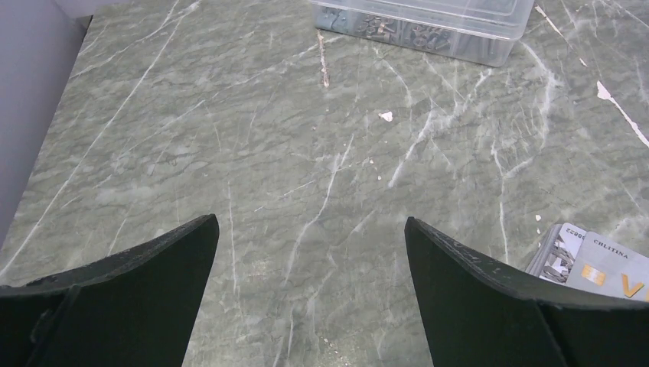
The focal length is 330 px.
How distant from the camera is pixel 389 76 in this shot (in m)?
0.306

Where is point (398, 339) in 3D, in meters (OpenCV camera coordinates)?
(0.045, 0.092, 0.196)

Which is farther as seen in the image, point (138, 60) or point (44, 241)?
point (138, 60)

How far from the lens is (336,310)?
0.209m

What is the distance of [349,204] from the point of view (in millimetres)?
245

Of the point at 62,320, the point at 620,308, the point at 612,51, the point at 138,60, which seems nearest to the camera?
the point at 620,308

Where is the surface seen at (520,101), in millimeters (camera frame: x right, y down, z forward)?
(165, -71, 275)

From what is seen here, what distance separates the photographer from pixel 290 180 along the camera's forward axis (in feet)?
0.858

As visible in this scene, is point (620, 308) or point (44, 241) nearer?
point (620, 308)

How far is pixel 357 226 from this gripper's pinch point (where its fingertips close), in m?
0.092

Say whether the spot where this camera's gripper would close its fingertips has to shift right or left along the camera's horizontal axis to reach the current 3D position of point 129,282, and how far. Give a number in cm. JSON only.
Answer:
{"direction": "left", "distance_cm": 4.3}

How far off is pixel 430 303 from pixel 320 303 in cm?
11.1

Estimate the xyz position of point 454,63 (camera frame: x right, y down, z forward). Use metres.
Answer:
(0.122, -0.114, 0.306)

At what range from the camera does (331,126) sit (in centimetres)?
28.4

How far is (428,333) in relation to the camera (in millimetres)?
115

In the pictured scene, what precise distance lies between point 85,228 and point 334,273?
203 millimetres

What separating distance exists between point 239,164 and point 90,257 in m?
0.131

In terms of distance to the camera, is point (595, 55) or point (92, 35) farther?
point (92, 35)

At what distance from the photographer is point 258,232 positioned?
242 mm

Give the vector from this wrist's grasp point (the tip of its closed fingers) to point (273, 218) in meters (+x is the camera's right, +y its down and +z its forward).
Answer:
(-0.031, 0.007, 0.097)

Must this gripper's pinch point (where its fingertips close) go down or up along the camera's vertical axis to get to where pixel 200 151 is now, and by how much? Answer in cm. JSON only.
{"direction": "up", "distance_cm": 4.8}

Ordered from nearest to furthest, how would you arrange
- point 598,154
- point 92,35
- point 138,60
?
1. point 598,154
2. point 138,60
3. point 92,35

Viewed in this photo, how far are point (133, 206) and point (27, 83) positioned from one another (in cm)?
22.6

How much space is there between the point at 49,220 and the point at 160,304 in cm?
24.5

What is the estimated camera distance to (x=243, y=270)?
229 millimetres

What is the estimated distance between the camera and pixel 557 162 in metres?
0.243

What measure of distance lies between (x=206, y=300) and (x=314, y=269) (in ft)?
0.247
